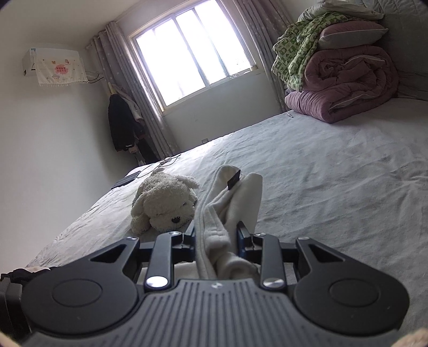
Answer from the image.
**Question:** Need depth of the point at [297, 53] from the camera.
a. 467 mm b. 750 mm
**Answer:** b

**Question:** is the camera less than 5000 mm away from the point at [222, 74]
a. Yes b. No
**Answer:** a

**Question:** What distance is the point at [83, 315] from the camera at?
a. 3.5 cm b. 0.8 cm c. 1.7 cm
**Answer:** a

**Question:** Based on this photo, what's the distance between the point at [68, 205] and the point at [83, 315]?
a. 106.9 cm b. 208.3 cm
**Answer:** b

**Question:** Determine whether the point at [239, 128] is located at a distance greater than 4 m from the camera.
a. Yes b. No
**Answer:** b

